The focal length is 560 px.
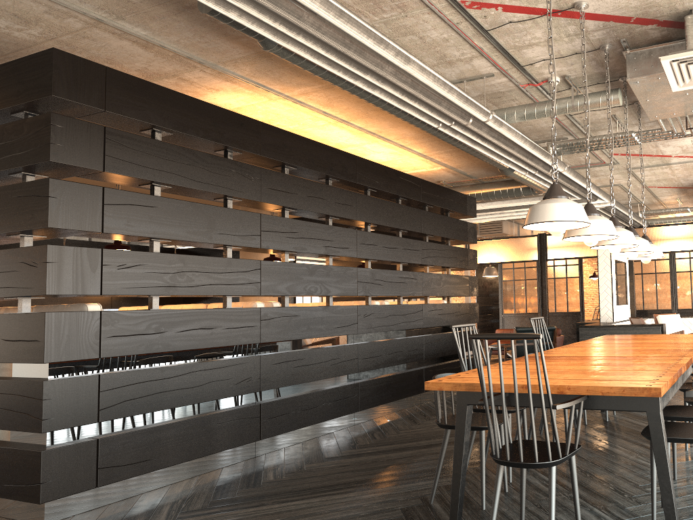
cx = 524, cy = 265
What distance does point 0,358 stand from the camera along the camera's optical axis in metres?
3.33

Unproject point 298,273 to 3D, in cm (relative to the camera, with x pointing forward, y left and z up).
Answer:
(498, 201, -7)

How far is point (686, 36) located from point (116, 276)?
4.00 metres

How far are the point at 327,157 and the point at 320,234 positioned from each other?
762mm

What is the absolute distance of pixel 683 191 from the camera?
10.2 metres

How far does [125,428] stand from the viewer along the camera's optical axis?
3610 mm

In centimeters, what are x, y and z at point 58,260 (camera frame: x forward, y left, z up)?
(326, 270, 3)

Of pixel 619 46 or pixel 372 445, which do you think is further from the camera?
pixel 372 445

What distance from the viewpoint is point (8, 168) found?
3399 mm

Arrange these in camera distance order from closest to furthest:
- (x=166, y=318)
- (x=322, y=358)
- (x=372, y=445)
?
(x=166, y=318), (x=372, y=445), (x=322, y=358)

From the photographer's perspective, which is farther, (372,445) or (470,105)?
(372,445)

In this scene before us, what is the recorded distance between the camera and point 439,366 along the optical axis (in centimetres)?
712

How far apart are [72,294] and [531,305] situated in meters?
11.0

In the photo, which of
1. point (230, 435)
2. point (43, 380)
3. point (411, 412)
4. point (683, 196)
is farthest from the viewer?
point (683, 196)

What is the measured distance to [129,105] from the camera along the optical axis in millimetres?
3688

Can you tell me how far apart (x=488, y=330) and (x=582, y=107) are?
15.0 meters

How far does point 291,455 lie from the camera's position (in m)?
4.55

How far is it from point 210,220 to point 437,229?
3.29 meters

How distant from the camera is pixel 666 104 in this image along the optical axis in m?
4.94

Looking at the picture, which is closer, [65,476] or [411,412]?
[65,476]

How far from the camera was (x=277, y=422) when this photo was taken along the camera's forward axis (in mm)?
4677

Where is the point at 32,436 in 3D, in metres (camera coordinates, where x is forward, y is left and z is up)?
(3.26, 2.84, -0.99)

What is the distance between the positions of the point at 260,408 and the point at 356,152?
11.6ft
